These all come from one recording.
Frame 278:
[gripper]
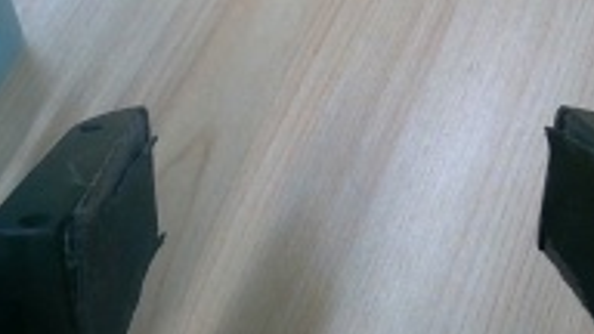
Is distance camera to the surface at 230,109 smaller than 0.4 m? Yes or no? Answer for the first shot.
Yes.
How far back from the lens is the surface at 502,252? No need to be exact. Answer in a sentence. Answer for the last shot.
Seen from the camera, the surface at 502,252 lies at a depth of 0.17 m.
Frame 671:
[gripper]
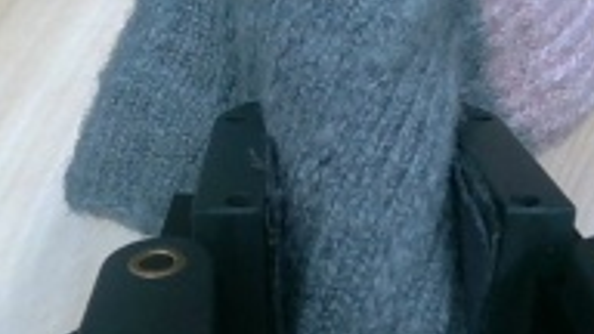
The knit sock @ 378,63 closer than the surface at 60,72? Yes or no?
Yes.
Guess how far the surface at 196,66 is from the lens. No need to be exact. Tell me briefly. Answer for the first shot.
The depth of the surface at 196,66 is 0.16 m.
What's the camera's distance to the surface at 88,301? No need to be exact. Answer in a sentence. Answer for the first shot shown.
The camera sees the surface at 88,301 at a depth of 0.08 m.
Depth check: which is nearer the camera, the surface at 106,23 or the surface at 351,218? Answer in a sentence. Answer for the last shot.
Comparing how far the surface at 106,23 and the surface at 351,218 are from the camera, the nearer is the surface at 351,218.
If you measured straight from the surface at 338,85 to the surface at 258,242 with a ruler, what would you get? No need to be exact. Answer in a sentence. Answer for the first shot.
The 3D distance between the surface at 338,85 and the surface at 258,242 comes to 0.04 m.
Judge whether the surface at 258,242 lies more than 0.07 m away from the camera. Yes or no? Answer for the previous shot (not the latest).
Yes.
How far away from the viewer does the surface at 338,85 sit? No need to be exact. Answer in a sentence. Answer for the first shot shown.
From the lens, the surface at 338,85 is about 0.17 m away.
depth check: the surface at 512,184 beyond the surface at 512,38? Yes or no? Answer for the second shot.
No.
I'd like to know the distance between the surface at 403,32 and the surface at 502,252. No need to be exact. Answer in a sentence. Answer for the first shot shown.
From the surface at 403,32 to the surface at 502,252 it is 0.06 m.
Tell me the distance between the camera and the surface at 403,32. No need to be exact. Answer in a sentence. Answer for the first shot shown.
Relative to the camera, the surface at 403,32 sits at a depth of 0.18 m.
